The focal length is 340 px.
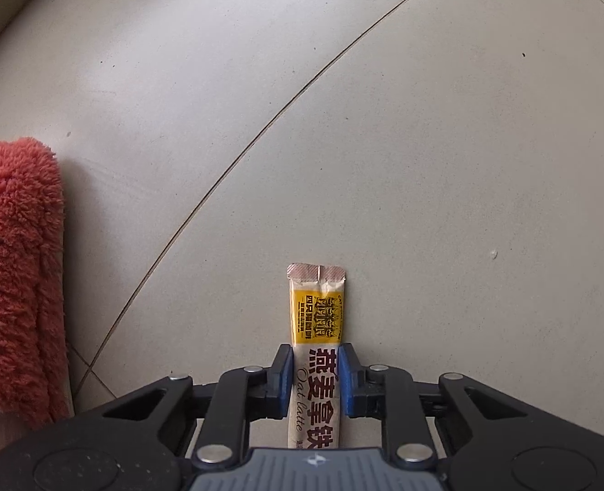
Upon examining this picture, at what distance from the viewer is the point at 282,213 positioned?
0.18 meters

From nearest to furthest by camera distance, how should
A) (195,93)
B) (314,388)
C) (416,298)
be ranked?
(314,388) → (416,298) → (195,93)

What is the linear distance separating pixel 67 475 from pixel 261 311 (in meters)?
0.14

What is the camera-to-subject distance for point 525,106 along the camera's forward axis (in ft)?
0.60

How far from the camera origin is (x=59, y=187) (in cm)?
18.4

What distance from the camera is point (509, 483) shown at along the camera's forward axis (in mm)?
41

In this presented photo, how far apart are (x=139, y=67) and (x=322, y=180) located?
163 mm

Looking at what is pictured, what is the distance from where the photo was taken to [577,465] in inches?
1.55

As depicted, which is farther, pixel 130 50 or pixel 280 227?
pixel 130 50

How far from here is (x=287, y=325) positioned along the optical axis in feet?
0.57

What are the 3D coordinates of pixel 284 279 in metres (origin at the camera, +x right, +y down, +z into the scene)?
(-0.009, 0.017, 0.176)

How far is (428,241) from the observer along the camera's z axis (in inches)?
6.87

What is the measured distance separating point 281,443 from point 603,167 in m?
0.28

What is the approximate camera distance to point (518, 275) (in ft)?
0.55

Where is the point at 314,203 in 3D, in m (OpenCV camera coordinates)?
(0.006, -0.022, 0.181)

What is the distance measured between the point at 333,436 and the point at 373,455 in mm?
99

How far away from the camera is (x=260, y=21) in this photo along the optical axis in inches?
8.03

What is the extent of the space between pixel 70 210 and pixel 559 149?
0.33 meters

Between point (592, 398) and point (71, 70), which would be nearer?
point (592, 398)

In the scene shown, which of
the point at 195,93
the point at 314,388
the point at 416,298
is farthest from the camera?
the point at 195,93

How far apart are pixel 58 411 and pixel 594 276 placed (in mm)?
358

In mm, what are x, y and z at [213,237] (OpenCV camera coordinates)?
(-48, -5, 182)

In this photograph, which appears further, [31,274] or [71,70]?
[71,70]
